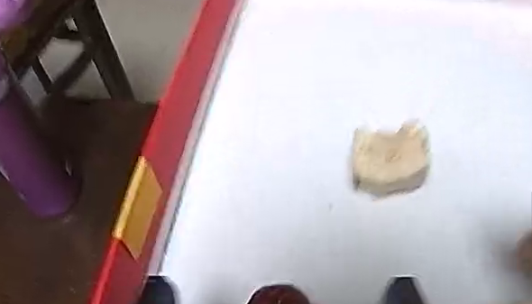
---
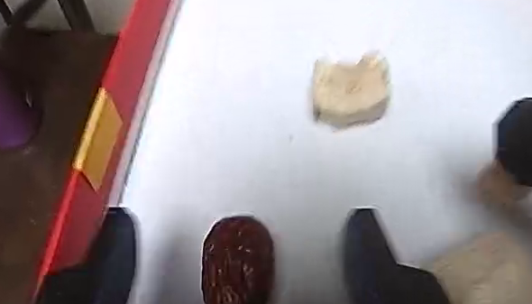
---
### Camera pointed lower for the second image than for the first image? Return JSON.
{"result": "yes"}

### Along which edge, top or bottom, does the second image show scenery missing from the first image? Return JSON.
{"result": "bottom"}

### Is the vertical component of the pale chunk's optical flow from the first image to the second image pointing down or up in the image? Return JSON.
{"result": "up"}

